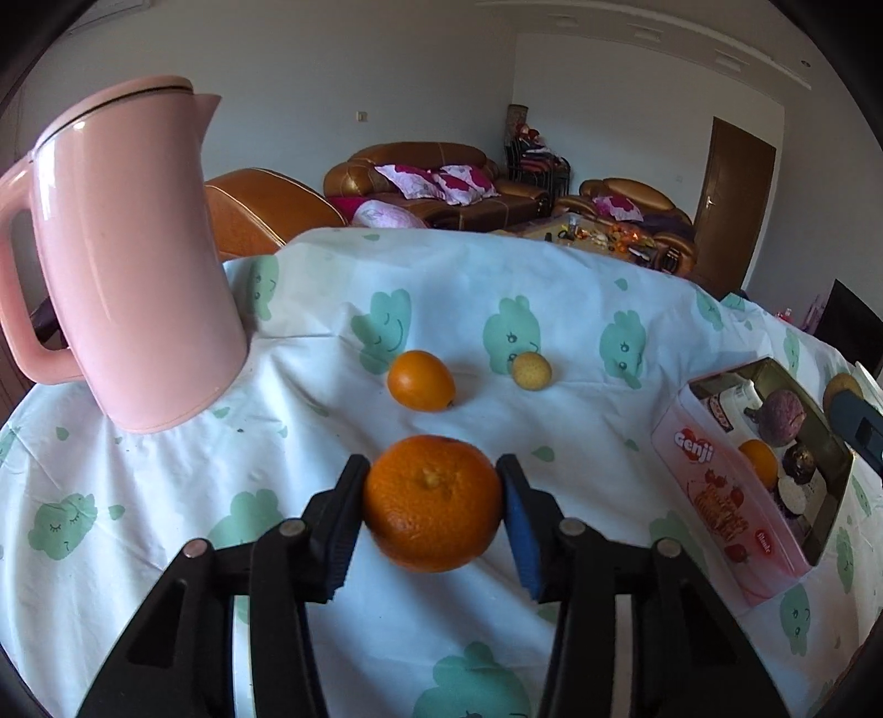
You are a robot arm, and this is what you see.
(1) Cutting the photo along a vertical line between the small yellow fruit @ 531,372 and the pink kettle @ 191,345, which half, right or left, would the pink kettle @ 191,345 end up in?
Solution: left
(2) From the camera's view, which side of the small yellow fruit @ 531,372 faces away from the pink kettle @ 191,345, left or right, so a sideways reach there won't hit the pink kettle @ 191,345?
Solution: right
